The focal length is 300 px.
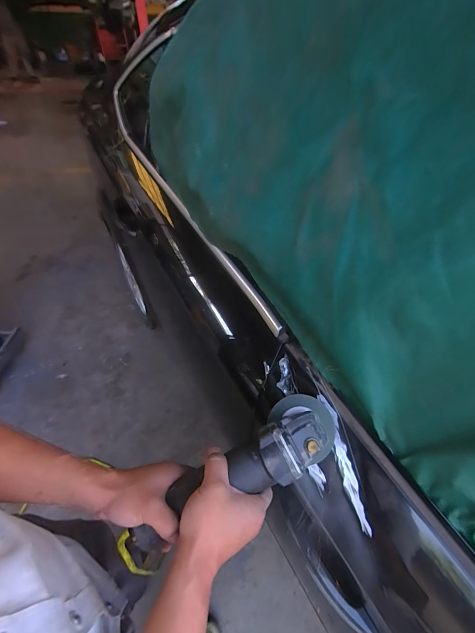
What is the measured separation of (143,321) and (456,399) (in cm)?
154.7

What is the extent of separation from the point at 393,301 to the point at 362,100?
26.8cm

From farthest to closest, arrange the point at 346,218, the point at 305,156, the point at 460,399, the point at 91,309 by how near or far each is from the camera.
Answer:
the point at 91,309 → the point at 305,156 → the point at 346,218 → the point at 460,399

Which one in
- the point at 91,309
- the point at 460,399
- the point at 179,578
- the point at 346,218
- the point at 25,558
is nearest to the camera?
the point at 25,558

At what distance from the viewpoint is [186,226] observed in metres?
1.709

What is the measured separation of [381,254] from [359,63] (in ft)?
0.886

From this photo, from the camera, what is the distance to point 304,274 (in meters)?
0.402

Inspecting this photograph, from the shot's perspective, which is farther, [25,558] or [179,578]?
[179,578]

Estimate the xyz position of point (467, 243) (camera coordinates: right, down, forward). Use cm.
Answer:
(22.2, -7.0, 28.8)

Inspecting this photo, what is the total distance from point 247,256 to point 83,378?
53.82 inches

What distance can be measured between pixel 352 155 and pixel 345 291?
0.174 metres

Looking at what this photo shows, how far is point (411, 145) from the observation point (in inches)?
13.24

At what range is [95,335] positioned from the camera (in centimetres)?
166.7

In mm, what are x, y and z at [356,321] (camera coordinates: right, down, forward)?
(147, 7, 369)

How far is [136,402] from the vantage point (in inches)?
54.72

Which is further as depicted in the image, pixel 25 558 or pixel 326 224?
pixel 326 224

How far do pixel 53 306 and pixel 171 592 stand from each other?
1857mm

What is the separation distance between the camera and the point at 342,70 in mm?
412

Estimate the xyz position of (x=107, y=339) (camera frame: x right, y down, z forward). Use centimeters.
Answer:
(-72.3, 12.7, 165.2)

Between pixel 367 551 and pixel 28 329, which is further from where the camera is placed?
pixel 28 329

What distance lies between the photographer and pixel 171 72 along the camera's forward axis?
63.6 centimetres

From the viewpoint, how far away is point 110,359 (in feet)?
5.213

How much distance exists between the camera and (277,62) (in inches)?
18.90
